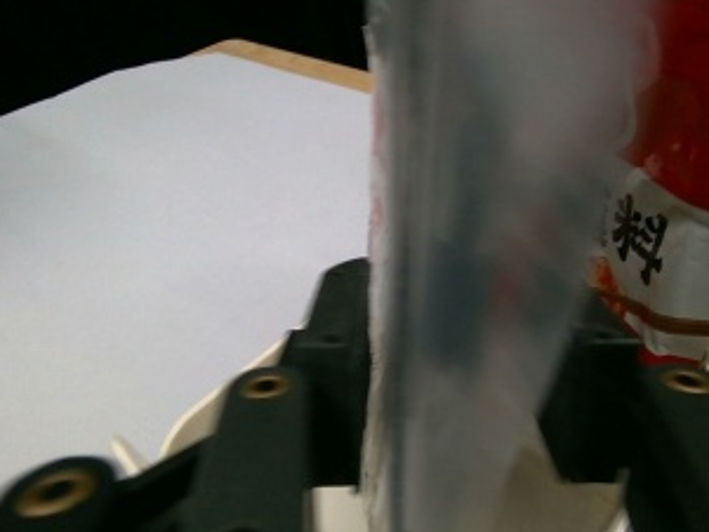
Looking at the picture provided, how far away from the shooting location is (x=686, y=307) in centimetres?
14.9

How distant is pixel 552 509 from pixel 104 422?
0.219 m

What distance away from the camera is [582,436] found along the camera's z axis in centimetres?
7.6

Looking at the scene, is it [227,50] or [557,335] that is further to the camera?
[227,50]

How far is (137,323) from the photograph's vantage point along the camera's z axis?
322mm

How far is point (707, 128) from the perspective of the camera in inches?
4.58

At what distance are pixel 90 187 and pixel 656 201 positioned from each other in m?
0.436

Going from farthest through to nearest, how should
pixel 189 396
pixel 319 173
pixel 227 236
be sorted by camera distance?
pixel 319 173 → pixel 227 236 → pixel 189 396

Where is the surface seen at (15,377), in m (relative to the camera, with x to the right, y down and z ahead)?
(-0.189, 0.063, 0.303)

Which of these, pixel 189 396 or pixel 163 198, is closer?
pixel 189 396

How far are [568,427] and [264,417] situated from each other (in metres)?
0.046

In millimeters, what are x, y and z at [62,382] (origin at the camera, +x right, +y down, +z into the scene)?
(-160, 64, 296)

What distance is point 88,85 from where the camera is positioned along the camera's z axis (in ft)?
2.041

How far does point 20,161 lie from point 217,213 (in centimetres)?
23.5

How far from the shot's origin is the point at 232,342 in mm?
300

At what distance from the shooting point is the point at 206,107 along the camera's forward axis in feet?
1.781

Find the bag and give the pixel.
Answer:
(479, 217)

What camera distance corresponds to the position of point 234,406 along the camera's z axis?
66 millimetres
